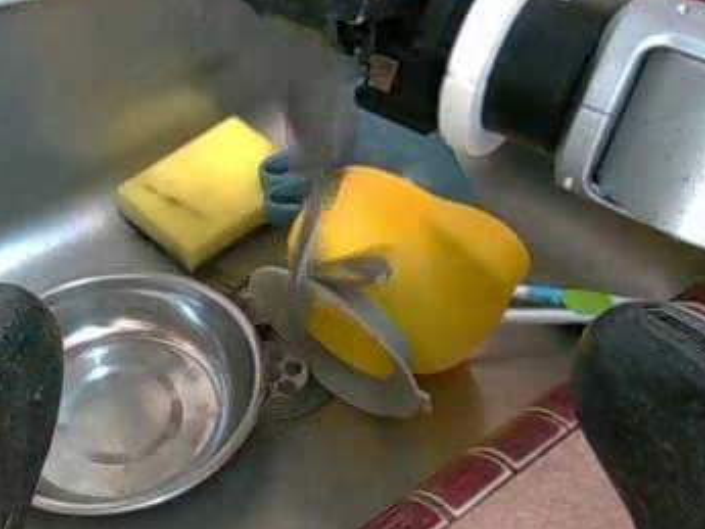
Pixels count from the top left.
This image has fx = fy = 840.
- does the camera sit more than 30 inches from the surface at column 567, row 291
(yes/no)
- no
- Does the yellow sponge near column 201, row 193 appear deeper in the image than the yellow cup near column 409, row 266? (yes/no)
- yes
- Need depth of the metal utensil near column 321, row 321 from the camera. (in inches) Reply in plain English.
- From the viewpoint of this photo, the metal utensil near column 321, row 321 is 14.8 inches away.
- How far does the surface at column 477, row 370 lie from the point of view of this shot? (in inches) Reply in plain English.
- The camera sees the surface at column 477, row 370 at a depth of 16.1 inches.
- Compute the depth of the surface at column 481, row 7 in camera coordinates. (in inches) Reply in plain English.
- The surface at column 481, row 7 appears at a camera distance of 9.5 inches.
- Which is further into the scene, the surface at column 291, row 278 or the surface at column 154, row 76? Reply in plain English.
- Between the surface at column 154, row 76 and the surface at column 291, row 278, the one that lies farther from the camera is the surface at column 154, row 76.
